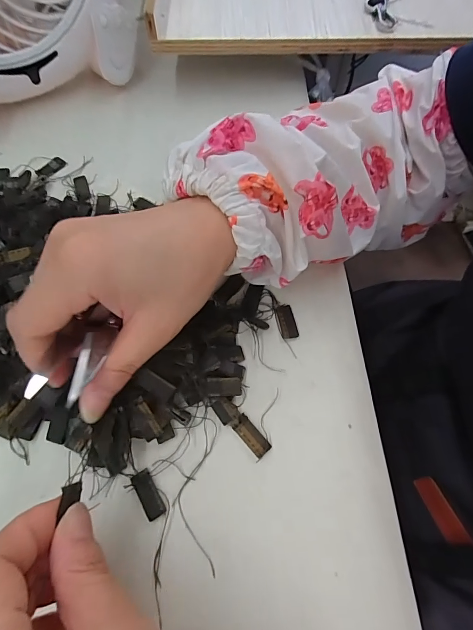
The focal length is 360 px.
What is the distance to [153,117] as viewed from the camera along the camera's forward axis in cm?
36.7

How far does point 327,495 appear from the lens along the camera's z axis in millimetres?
189

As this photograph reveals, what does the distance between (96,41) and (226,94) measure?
123 mm

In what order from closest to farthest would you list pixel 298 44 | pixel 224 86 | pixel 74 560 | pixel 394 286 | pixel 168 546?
pixel 74 560, pixel 168 546, pixel 298 44, pixel 224 86, pixel 394 286

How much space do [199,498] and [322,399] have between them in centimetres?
8.7

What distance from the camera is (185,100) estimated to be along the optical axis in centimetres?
35.5

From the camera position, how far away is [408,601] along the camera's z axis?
17.2cm

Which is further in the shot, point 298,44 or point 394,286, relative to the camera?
point 394,286

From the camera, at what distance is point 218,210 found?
174 millimetres

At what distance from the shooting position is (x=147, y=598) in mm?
163

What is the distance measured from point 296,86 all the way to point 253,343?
29.5cm

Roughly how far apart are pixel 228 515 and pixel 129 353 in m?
0.101

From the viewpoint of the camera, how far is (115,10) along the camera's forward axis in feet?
1.007

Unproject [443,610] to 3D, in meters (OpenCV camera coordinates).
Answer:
(0.182, 0.259, 0.313)

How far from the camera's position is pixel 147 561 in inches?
6.79

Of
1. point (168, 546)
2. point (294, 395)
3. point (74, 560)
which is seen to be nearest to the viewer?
point (74, 560)

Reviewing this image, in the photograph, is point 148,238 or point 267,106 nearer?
point 148,238

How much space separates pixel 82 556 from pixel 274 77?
1.352 ft

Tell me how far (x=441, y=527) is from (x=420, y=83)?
13.86 inches

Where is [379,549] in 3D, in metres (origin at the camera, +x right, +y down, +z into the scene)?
(0.071, 0.117, 0.179)

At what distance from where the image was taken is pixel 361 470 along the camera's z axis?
0.193m

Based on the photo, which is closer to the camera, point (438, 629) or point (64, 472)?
point (64, 472)

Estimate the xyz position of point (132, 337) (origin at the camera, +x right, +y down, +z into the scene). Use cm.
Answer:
(-4.7, 1.0, 16.2)
